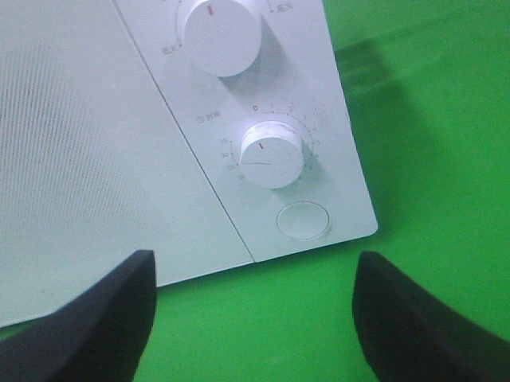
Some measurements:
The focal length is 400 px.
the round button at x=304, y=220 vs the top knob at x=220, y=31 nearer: The top knob.
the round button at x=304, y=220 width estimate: 0.035 m.
